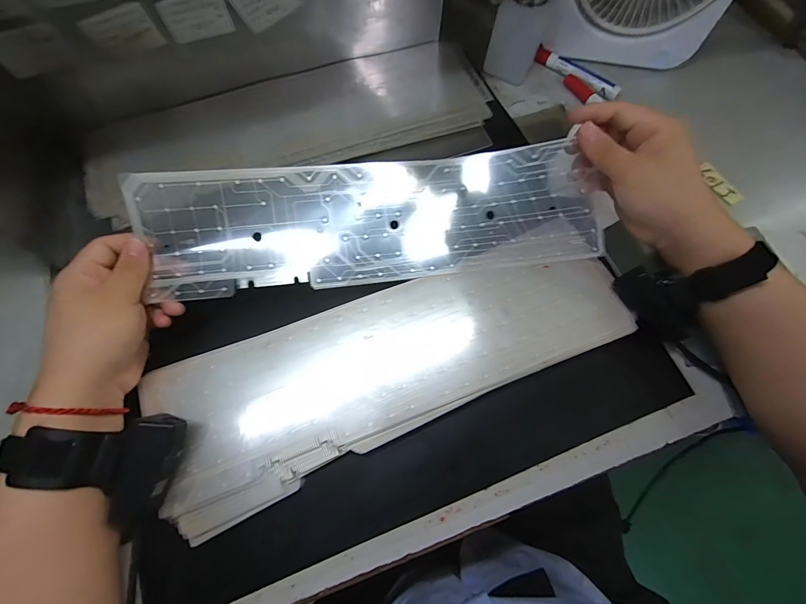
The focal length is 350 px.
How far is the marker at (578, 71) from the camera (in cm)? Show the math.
Edge pixels: (536, 51), (618, 95)
Real size across the view ≈ 11.6 cm
Apparent size = √((618 − 536)² + (95 − 51)²) = 93 px
Distance = focal length × real size ÷ apparent size = 350 × 11.6 ÷ 93 = 43.7 cm
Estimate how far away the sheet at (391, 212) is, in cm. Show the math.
Edge pixels: (132, 231), (591, 193)
Real size across the view ≈ 42.1 cm
Apparent size = √((591 − 132)² + (231 − 193)²) = 461 px
Distance = focal length × real size ÷ apparent size = 350 × 42.1 ÷ 461 = 32.0 cm
